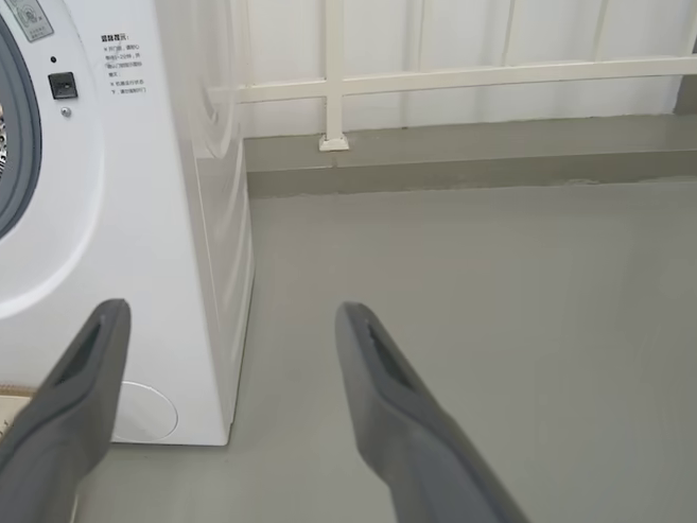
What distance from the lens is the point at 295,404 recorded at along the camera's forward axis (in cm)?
70.7

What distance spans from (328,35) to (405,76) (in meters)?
0.213

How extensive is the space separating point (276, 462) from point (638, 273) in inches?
26.81

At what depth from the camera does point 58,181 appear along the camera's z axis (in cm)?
43.2

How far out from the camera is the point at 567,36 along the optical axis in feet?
4.212

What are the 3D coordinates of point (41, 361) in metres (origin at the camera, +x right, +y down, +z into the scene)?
(-0.334, 0.114, 0.527)

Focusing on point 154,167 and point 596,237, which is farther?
point 596,237

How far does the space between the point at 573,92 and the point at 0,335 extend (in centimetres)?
138.8

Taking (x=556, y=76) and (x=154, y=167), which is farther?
(x=556, y=76)

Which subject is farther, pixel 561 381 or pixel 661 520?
pixel 561 381

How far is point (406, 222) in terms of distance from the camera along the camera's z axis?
1136mm

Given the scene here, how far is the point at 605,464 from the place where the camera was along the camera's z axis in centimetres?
65.5

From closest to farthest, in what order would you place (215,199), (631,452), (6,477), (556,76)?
(6,477) → (215,199) → (631,452) → (556,76)

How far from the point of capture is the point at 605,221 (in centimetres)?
113.7

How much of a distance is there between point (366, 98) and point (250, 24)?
36.0 cm

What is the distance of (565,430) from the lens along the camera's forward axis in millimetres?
695

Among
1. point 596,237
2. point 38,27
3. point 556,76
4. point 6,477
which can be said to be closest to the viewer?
point 6,477

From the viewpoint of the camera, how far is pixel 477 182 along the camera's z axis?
127.4 centimetres

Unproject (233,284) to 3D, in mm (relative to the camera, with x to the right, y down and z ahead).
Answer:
(-152, 32, 693)

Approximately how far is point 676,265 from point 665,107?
2.125ft

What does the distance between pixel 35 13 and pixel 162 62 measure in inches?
4.32

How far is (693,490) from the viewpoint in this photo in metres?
0.633

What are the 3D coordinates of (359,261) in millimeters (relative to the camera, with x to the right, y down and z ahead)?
(15, 0, 1007)
